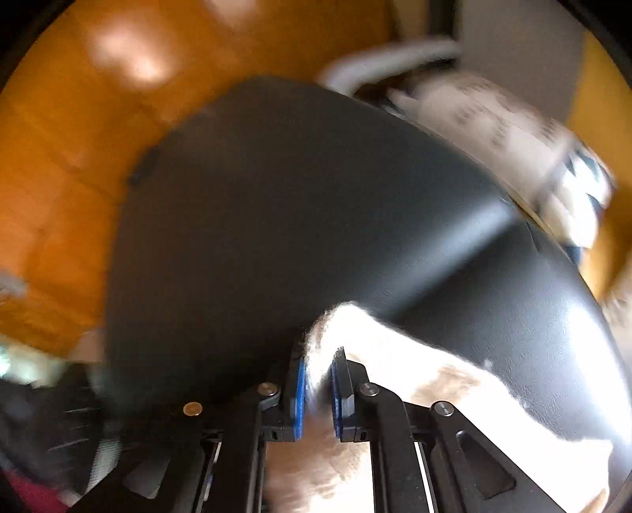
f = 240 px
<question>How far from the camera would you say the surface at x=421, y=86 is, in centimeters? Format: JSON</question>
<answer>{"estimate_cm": 38.9}</answer>
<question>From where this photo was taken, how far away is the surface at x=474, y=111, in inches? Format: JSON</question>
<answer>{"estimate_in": 12.2}</answer>
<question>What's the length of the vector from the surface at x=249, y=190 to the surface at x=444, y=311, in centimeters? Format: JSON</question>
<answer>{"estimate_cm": 24.8}</answer>
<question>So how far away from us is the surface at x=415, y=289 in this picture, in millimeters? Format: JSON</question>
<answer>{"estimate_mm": 164}</answer>
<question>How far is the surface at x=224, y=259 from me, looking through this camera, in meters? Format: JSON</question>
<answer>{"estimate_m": 0.244}</answer>
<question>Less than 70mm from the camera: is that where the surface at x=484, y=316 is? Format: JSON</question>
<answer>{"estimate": false}</answer>
